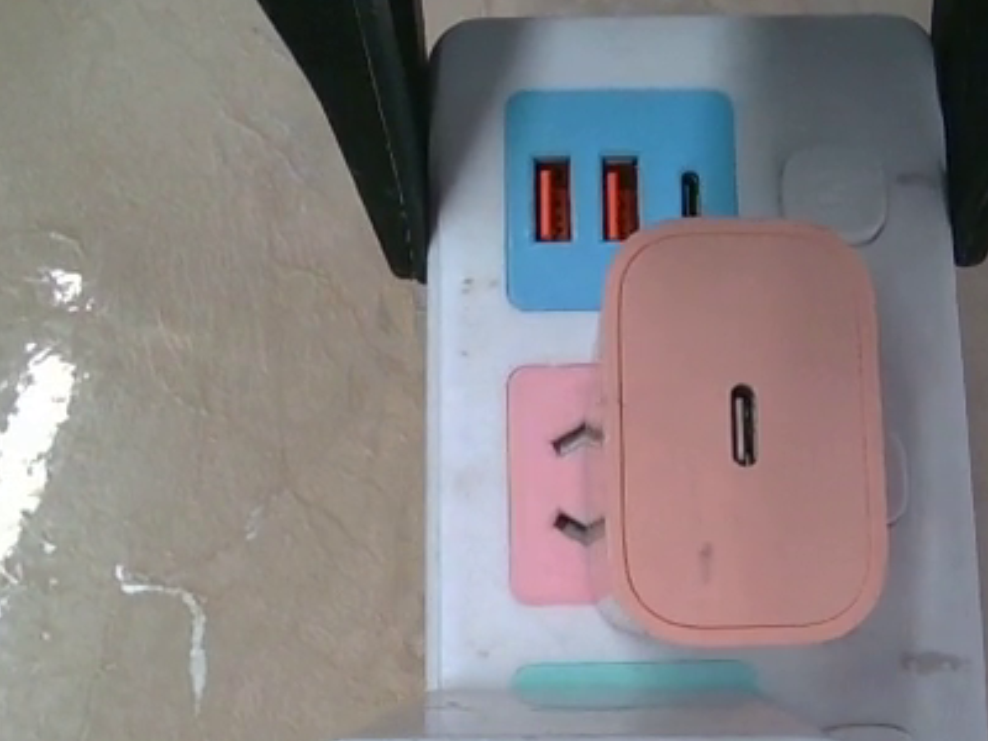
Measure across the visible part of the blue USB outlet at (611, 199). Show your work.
True size: about 3.3 cm
Endpoints: (508, 201), (735, 197)
Size in pixels = sqrt((735 - 508)^2 + (201 - 197)^2) = 227 px
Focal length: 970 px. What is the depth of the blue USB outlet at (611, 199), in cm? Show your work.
Depth = focal length * true size / size in pixels = 970 * 3.3 / 227 = 14.1 cm
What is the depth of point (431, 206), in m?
0.139
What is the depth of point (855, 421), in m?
0.097
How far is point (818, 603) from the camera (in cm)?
9.4
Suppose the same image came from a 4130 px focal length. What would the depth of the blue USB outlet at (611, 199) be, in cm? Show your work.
Depth = focal length * true size / size in pixels = 4130 * 3.3 / 227 = 60.0 cm
